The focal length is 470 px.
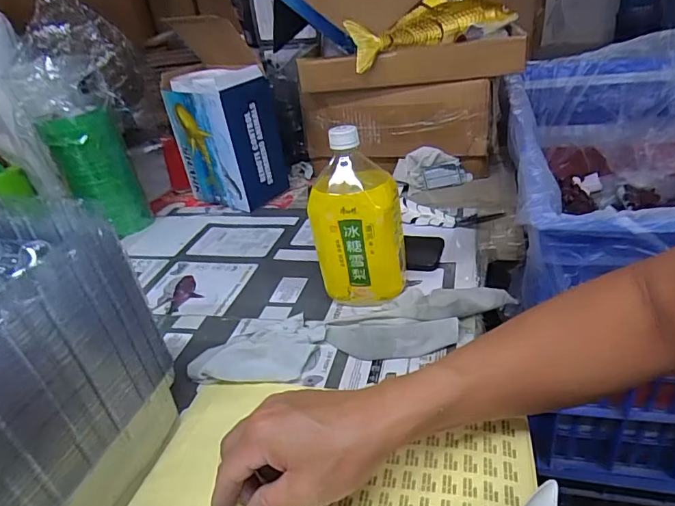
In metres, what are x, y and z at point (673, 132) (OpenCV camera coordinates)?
(0.805, -0.287, 1.095)

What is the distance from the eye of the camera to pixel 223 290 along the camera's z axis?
0.633 meters

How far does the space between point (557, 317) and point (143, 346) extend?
0.327 metres

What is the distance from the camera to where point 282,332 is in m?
0.513

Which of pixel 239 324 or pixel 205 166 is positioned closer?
pixel 239 324

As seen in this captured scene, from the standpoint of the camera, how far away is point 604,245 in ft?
1.548

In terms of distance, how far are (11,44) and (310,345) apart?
2.266 feet

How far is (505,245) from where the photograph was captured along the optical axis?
648 mm

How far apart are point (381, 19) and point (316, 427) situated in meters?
1.051

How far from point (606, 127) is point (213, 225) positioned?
3.088ft

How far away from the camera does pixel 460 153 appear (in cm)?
86.5

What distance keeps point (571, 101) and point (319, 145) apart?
665mm

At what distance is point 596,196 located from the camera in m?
1.197

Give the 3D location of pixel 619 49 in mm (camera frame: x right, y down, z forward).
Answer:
(654, -470, 1073)

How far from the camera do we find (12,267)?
345 mm

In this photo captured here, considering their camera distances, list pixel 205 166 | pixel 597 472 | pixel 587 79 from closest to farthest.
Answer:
pixel 597 472, pixel 205 166, pixel 587 79

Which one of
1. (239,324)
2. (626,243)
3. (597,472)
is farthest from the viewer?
(597,472)

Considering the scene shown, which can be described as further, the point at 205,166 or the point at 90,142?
the point at 205,166

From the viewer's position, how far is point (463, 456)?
362mm

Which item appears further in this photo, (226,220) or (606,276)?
(226,220)

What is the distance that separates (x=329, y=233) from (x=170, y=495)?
28.3 centimetres

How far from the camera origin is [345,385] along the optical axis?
0.457m

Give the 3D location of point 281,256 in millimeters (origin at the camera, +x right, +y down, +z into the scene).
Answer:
(-82, 5, 699)
